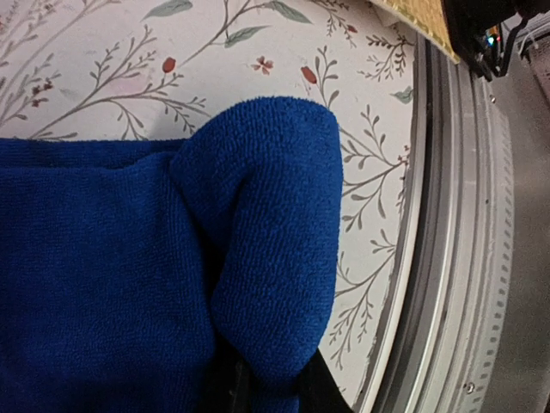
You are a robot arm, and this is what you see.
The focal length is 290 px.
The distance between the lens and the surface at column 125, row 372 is 7.7 cm.
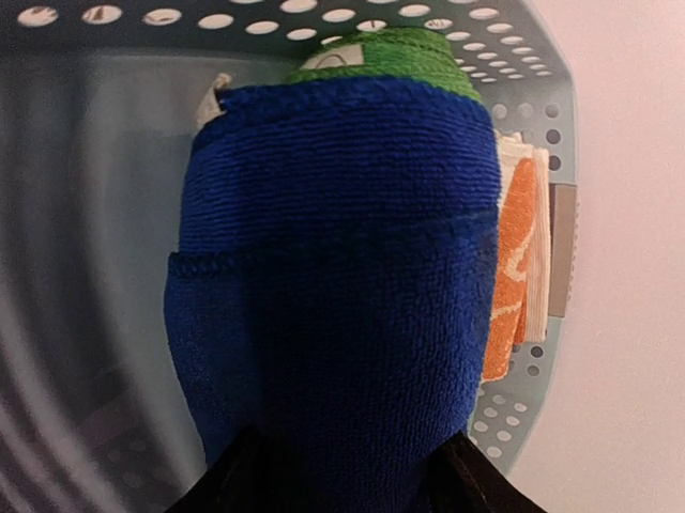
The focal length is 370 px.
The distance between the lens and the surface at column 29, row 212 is 6.9 cm.
